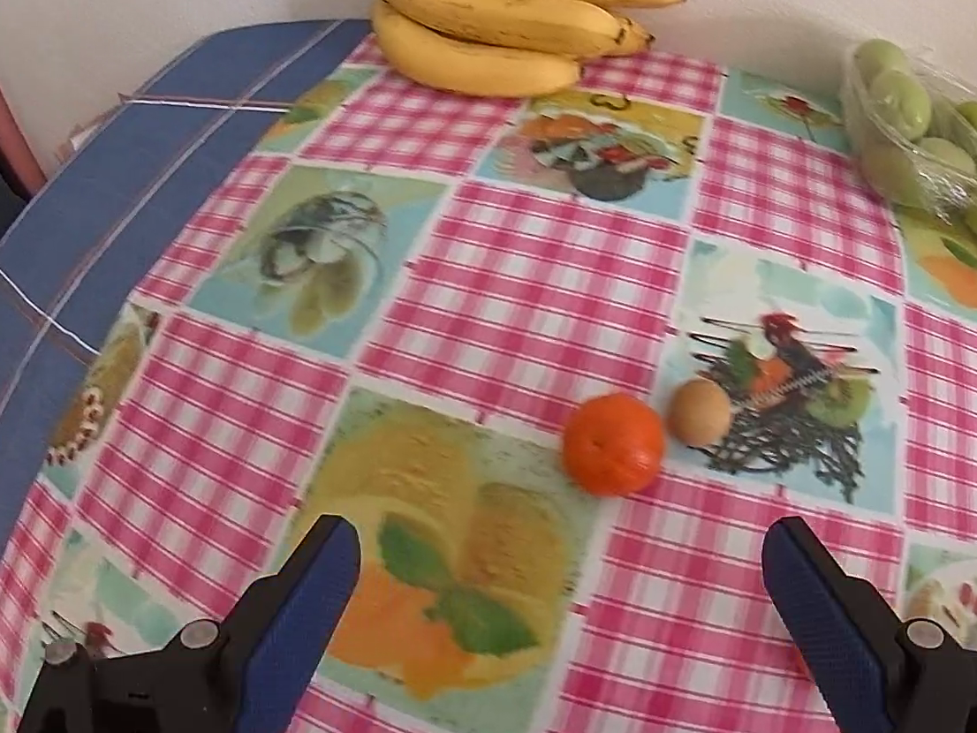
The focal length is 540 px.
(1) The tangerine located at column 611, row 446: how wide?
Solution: 3.6 cm
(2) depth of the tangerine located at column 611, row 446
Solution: 18.1 cm
